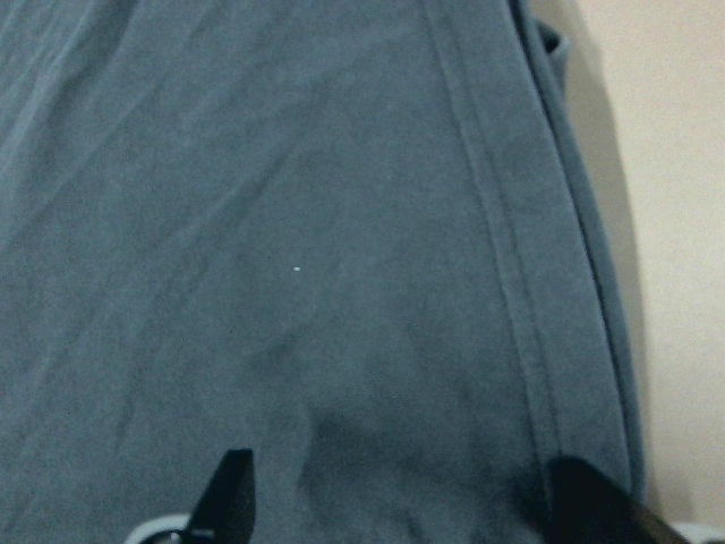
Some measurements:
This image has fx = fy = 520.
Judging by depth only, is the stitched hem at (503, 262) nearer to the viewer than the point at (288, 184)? yep
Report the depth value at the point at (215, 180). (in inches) That's 7.6 inches.
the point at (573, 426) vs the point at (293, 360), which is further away The point at (293, 360) is the farther one.
